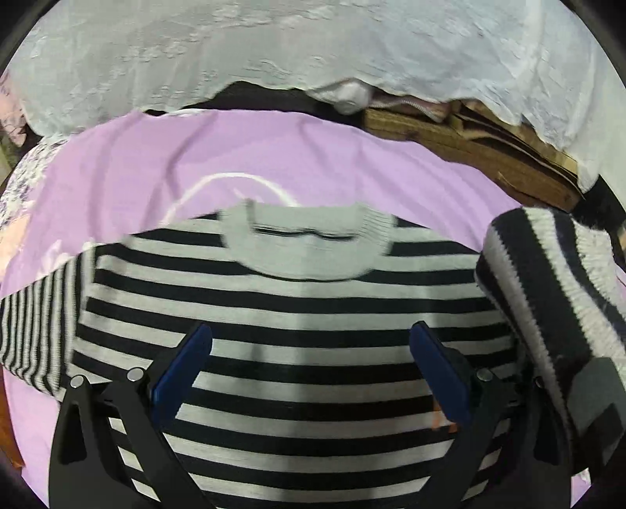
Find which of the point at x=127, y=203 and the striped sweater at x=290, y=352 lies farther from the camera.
The point at x=127, y=203 is deeper.
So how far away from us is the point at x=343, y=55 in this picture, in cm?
The point at x=343, y=55 sits about 29.9cm away.
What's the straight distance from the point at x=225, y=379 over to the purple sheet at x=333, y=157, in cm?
23.8cm or so.
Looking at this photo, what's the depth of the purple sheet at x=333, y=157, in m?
It's 0.251m away.
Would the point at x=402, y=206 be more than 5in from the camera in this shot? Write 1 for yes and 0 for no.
1
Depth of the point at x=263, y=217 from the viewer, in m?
The point at x=263, y=217 sits about 0.225m away.
